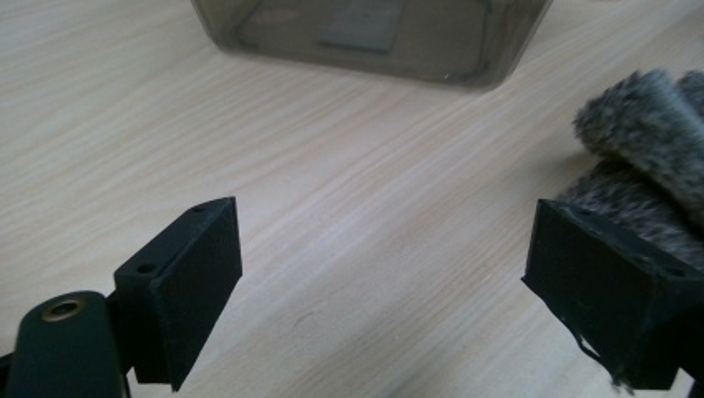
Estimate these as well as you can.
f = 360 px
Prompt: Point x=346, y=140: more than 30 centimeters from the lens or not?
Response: No.

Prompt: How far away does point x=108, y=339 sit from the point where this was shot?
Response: I'd say 5.3 centimeters.

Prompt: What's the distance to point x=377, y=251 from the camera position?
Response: About 15.8 centimeters.

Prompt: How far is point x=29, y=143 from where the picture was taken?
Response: Somewhere near 19.5 centimeters.

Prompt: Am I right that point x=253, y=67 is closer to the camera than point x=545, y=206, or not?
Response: No.

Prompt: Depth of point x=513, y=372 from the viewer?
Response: I'd estimate 13.1 centimeters.

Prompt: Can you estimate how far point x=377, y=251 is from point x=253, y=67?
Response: Around 14.9 centimeters.

